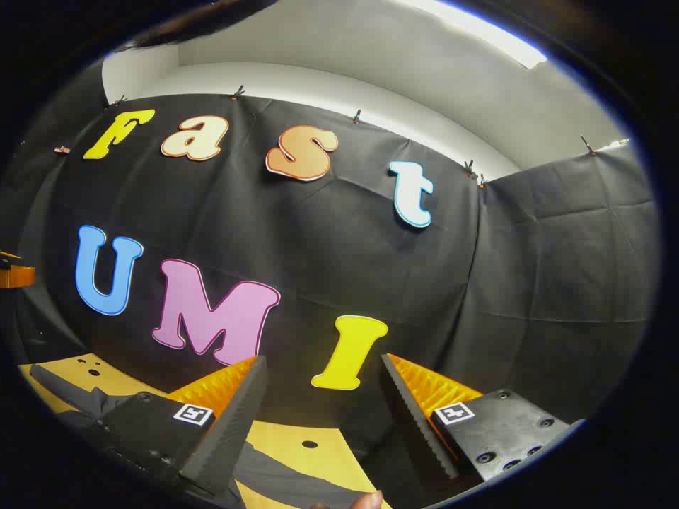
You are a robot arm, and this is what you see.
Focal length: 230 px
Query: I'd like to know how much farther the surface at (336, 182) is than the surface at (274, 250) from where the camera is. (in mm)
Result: about 100 mm
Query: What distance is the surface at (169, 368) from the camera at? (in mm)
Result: about 481 mm
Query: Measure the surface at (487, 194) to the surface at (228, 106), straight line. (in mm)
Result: about 1256 mm
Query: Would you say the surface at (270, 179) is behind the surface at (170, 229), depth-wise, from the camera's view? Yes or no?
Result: yes
